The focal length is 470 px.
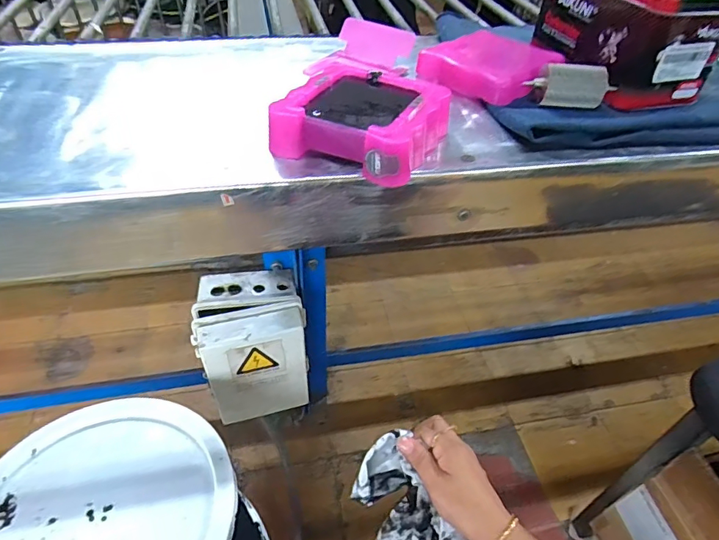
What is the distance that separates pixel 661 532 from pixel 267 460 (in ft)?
2.138

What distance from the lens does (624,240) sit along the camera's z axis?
1.376m

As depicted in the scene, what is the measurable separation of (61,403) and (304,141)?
880mm

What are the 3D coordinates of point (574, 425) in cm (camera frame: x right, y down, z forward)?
(46.1, 33.3, 101.4)

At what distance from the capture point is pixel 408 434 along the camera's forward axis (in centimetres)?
47.2

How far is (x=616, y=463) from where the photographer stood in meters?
0.919

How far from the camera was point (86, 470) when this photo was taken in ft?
1.881

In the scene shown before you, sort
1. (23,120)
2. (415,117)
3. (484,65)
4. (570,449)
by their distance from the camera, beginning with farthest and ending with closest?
1. (570,449)
2. (484,65)
3. (23,120)
4. (415,117)

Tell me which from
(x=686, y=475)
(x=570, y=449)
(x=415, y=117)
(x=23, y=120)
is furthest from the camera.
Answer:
(x=570, y=449)

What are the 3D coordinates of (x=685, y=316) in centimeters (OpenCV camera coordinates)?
(78.3, 11.2, 113.8)

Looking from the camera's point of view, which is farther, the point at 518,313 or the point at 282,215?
the point at 518,313

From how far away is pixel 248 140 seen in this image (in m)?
0.368

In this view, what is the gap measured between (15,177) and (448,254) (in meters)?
1.184

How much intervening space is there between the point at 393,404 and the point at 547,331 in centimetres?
39.4

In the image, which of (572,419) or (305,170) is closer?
(305,170)

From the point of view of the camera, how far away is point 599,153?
38.2 centimetres

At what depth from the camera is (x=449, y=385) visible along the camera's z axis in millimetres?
1066

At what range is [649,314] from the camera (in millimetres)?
1143

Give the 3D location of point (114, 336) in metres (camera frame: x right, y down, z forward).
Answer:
(-0.571, 0.156, 1.104)

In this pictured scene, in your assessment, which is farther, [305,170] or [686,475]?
[686,475]

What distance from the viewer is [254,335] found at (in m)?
0.676

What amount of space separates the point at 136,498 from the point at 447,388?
0.666 metres

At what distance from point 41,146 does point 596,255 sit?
1.450m
